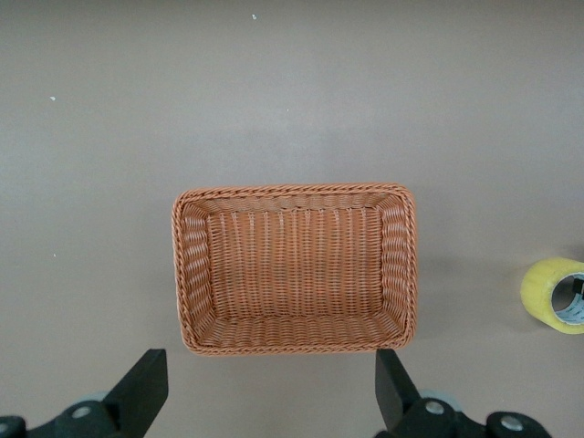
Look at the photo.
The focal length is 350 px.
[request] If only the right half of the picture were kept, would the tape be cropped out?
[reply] No.
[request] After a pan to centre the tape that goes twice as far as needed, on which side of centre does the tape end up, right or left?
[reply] Left.
